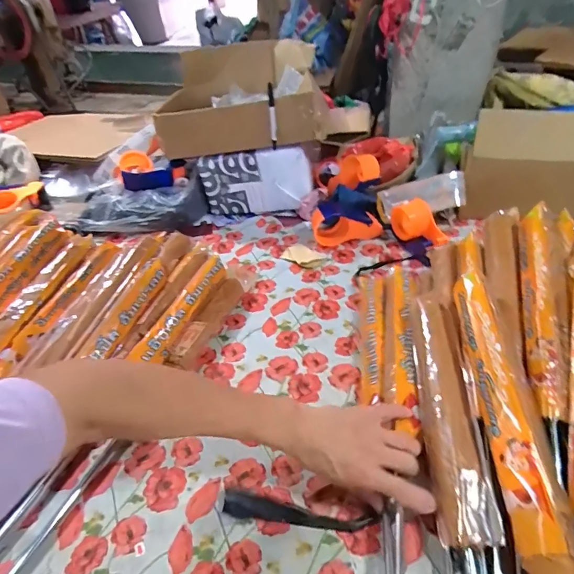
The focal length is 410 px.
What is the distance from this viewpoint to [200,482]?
1.638 ft

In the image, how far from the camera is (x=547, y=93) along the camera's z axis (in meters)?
1.094

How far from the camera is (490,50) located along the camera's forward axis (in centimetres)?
119.1

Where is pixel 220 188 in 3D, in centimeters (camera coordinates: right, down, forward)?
(-16.0, -23.7, 100.0)

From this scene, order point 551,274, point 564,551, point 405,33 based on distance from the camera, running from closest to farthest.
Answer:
point 564,551 < point 551,274 < point 405,33

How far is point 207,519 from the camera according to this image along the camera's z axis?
0.464 metres

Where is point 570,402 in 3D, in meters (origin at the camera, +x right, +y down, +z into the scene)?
(0.303, 0.124, 0.444)

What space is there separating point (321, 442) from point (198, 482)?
17.3 cm

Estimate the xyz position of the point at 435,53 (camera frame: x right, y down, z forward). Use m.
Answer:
(0.421, -0.662, 1.175)

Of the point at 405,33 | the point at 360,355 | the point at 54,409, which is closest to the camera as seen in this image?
the point at 54,409

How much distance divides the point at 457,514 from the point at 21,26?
177.5 cm

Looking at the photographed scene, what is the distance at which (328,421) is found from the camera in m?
0.445

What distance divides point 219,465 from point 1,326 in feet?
1.376

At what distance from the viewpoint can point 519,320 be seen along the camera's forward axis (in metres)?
0.537

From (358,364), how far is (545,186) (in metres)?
0.613

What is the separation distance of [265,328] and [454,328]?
0.301 metres

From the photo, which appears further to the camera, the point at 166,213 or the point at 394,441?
the point at 166,213

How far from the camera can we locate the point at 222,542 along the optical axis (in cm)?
44.5

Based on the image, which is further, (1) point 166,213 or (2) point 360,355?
(1) point 166,213

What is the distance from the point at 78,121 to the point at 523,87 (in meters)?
1.430

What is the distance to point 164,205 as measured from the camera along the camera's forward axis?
0.958 meters

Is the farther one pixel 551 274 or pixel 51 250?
pixel 51 250

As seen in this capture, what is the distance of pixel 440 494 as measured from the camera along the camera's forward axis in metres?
0.434
